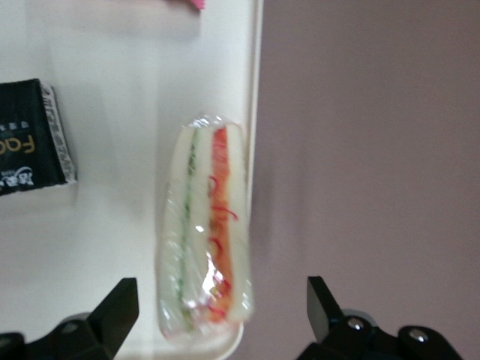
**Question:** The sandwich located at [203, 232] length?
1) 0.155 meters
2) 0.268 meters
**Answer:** 1) 0.155 meters

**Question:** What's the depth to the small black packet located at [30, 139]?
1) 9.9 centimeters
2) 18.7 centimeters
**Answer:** 2) 18.7 centimeters

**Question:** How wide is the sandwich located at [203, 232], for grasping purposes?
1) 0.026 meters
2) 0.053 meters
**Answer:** 2) 0.053 meters

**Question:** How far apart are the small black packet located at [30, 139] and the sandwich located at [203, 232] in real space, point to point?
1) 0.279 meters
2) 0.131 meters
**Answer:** 2) 0.131 meters

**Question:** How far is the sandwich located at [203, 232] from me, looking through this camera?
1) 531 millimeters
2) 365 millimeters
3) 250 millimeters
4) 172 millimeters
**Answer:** 4) 172 millimeters

